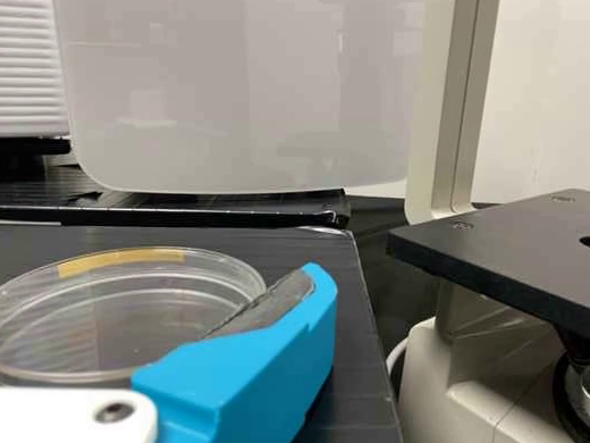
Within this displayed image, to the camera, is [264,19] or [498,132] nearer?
[264,19]

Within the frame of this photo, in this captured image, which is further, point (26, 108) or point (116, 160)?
point (26, 108)

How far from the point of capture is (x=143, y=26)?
1.198ft

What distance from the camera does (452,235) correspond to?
0.25m

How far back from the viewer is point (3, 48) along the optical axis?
1.667 ft

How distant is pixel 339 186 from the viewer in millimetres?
444

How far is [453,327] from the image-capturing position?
0.915 ft

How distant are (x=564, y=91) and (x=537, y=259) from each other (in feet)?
2.91

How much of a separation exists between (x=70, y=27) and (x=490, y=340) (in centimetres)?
33.8

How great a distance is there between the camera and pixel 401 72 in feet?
1.36

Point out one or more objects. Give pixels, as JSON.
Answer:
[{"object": "dish", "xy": [111, 311]}]

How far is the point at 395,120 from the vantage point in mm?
430

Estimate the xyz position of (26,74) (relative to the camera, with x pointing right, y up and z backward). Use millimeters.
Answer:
(-269, 147, -523)

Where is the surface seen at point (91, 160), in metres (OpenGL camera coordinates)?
(-0.154, 0.046, -0.392)

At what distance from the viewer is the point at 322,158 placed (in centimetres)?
43.2

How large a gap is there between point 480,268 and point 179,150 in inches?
10.56

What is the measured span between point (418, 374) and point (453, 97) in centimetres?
16.2

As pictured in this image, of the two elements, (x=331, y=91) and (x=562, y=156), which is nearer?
(x=331, y=91)
